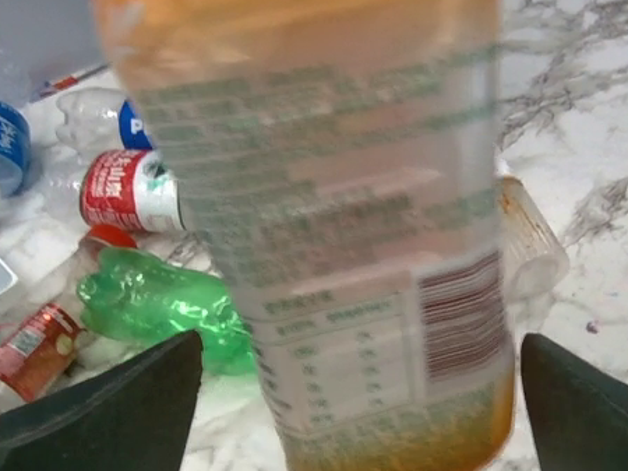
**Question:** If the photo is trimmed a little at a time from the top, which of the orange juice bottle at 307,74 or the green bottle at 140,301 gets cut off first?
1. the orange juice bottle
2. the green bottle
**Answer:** 1. the orange juice bottle

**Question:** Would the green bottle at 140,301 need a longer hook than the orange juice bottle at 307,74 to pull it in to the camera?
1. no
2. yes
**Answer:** 2. yes

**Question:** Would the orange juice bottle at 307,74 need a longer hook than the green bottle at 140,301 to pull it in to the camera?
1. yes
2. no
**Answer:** 2. no

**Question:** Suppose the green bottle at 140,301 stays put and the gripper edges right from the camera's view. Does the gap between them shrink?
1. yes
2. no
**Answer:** 2. no

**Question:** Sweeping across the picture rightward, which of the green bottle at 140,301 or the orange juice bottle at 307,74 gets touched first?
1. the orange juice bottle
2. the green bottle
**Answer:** 2. the green bottle

